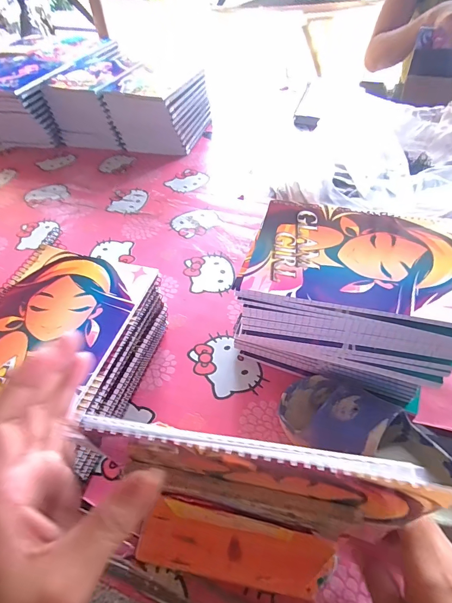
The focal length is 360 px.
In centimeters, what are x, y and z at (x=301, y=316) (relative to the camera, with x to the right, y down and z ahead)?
(7.1, 1.4, 33.6)

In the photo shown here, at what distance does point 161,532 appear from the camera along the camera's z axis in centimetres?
30.3

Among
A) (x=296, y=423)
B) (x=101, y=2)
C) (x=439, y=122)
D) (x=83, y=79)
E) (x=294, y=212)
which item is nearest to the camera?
(x=296, y=423)

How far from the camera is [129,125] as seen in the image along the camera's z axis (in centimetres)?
77.8

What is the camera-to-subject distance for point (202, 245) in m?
0.58

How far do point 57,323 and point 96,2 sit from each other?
156.4cm

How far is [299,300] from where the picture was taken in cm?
31.7

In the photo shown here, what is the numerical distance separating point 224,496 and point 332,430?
129mm

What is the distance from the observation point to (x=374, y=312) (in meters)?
0.30

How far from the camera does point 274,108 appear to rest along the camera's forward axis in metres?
0.93

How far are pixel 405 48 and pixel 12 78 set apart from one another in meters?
0.98

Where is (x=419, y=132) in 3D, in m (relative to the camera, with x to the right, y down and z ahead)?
(0.317, -0.276, 0.586)

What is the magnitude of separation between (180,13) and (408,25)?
1009 mm

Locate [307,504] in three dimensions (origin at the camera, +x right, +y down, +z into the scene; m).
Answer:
(0.051, 0.128, 0.226)

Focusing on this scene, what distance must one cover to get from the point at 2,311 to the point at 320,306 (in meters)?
0.31

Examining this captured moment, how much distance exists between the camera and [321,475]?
0.17 meters

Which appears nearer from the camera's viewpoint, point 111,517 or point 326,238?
point 111,517

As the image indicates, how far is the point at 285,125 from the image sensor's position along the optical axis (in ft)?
2.83

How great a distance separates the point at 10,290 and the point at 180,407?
0.22 m

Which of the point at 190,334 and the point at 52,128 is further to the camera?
the point at 52,128

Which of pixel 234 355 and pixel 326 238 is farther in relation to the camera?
pixel 234 355

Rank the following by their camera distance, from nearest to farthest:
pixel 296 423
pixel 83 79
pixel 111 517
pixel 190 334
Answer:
pixel 111 517
pixel 296 423
pixel 190 334
pixel 83 79

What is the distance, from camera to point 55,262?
1.325 feet
